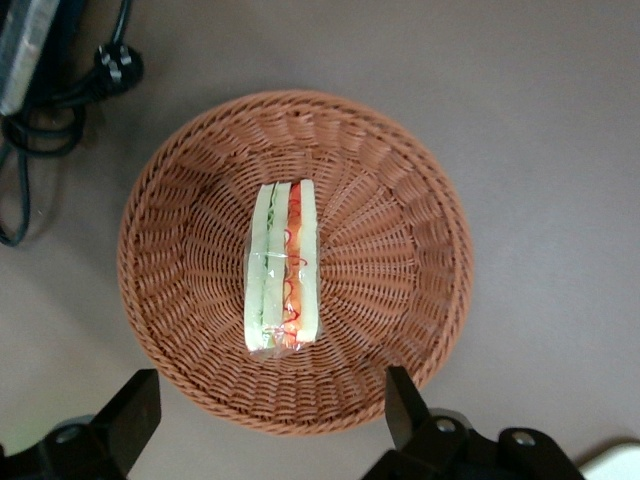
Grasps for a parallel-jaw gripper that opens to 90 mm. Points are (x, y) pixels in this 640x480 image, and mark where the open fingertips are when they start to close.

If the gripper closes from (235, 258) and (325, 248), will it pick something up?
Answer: Yes

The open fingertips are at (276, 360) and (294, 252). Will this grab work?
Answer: No

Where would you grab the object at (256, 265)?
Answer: [[230, 265], [329, 257]]

